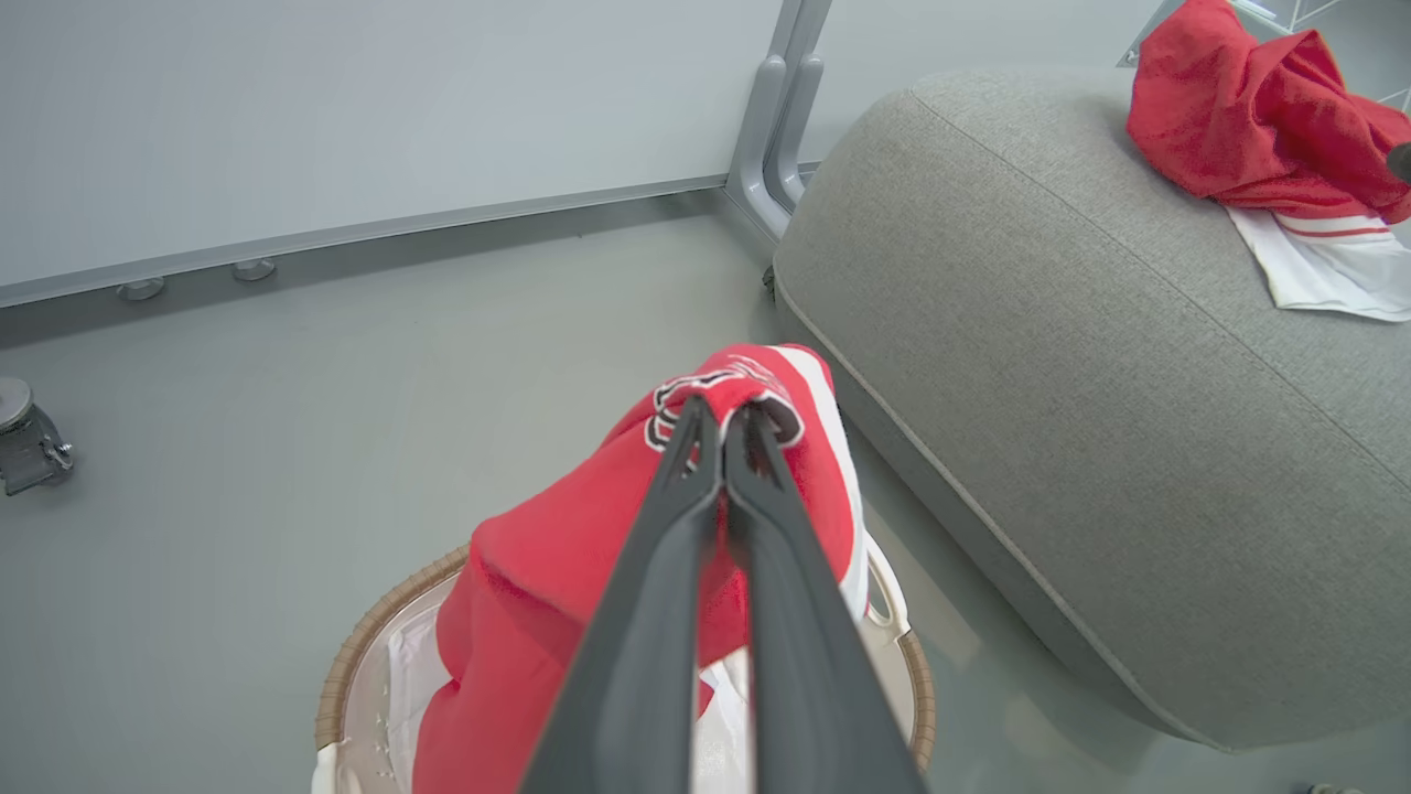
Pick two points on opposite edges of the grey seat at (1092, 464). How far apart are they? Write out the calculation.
Actual size ≈ 29.9 cm
Opposite edges: (991, 581), (1260, 273)
Size in the image = sqrt((1260 - 991)^2 + (581 - 273)^2) = 409 px
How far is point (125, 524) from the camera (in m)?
0.377
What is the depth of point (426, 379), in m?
0.518
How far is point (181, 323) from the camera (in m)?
0.486
